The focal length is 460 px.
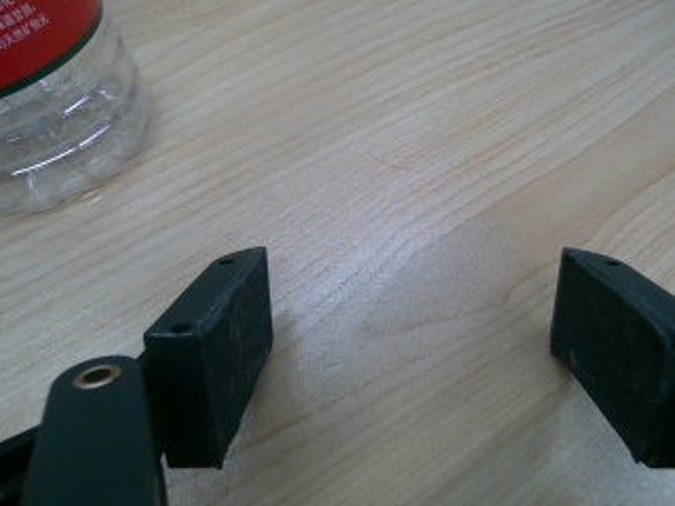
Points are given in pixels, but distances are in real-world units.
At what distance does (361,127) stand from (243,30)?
0.211ft

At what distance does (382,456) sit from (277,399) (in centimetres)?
2.5

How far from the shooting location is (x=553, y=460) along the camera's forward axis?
0.090 metres

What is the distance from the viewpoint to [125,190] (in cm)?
13.2

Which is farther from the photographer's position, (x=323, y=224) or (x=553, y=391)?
(x=323, y=224)

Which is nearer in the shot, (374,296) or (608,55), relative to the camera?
(374,296)

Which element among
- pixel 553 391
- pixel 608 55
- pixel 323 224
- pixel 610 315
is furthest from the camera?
pixel 608 55

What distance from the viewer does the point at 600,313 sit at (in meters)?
0.074

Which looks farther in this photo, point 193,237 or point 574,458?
point 193,237

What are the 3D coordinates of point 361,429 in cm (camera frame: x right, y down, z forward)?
(0.5, 3.7, 9.6)

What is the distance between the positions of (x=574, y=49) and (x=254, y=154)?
11.6 cm

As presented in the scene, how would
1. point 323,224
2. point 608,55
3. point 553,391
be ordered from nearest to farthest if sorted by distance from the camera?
point 553,391, point 323,224, point 608,55

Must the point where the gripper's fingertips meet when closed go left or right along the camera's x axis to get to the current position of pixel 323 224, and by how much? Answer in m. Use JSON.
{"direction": "left", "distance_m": 0.021}

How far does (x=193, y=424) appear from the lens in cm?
6.6

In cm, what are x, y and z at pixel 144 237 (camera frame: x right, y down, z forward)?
(-5.1, -0.4, 12.4)

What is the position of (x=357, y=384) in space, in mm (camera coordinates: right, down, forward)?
(5, 29, 101)

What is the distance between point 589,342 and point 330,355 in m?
0.054

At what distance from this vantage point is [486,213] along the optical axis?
12.1 centimetres

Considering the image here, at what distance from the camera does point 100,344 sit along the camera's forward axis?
110 millimetres

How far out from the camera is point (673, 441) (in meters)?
0.062

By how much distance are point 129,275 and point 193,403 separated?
0.209ft

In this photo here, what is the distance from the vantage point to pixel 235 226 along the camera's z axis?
0.124 metres

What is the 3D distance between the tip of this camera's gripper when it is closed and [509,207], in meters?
0.037

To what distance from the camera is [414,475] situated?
0.299 feet

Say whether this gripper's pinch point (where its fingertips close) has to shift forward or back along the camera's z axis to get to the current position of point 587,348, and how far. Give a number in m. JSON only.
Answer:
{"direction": "back", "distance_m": 0.034}

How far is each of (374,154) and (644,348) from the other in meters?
0.089

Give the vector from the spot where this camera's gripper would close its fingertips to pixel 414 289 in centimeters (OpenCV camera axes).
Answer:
(0.1, 0.1, -0.1)
